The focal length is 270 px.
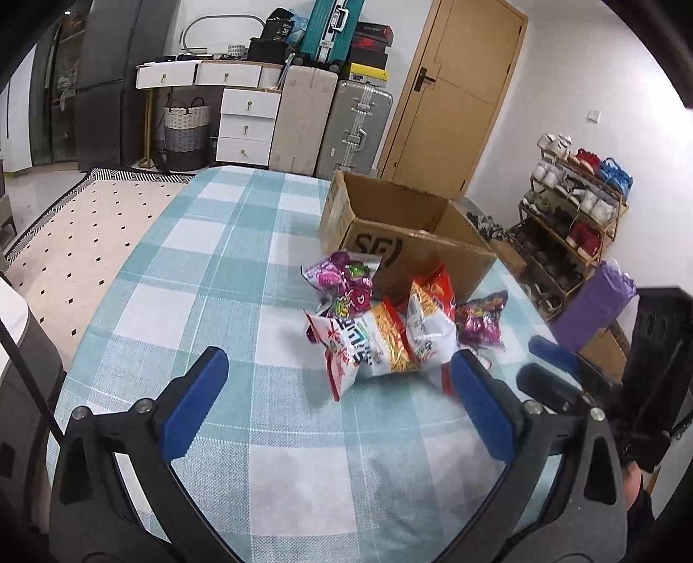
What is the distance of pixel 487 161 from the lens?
212.5cm

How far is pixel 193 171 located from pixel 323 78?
1.023m

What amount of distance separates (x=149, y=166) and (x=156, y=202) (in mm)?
595

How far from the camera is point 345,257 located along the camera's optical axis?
0.275 meters

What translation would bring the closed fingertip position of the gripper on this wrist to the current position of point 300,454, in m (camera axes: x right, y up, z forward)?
(-0.030, -0.108, 0.042)

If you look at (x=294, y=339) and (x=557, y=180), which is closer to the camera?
(x=294, y=339)

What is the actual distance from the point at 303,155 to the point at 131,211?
3.532 feet

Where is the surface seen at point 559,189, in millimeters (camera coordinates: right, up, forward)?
(1283, 480, 1102)

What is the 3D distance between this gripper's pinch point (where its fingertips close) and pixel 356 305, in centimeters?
15.6

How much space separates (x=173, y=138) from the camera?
1313mm

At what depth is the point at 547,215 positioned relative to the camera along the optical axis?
1.287 metres

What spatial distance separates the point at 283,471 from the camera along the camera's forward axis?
6.20 inches

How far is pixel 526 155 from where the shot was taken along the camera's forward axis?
1670mm

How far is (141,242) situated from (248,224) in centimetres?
17.0

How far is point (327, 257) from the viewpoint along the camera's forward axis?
27.1 centimetres

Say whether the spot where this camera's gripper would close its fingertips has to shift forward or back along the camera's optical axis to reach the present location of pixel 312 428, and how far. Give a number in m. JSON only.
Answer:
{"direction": "forward", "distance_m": 0.063}

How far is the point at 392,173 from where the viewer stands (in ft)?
7.208

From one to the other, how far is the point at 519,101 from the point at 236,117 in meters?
2.366

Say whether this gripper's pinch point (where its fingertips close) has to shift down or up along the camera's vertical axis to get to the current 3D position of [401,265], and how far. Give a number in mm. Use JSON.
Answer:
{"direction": "up", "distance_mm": 43}

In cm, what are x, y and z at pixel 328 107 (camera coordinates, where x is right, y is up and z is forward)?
(-5.9, 97.4, 136.7)

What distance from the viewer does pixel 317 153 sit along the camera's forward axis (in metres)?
1.556

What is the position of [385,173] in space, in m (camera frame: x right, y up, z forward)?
(0.407, 0.857, 2.195)

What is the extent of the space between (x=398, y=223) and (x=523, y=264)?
1361mm

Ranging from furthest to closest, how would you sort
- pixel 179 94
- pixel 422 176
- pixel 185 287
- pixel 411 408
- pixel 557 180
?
pixel 422 176, pixel 179 94, pixel 557 180, pixel 185 287, pixel 411 408

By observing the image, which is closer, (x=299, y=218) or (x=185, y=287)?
(x=185, y=287)

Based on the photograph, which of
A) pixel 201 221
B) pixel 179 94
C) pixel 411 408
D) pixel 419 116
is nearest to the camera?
pixel 411 408

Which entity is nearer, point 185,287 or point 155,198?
point 185,287
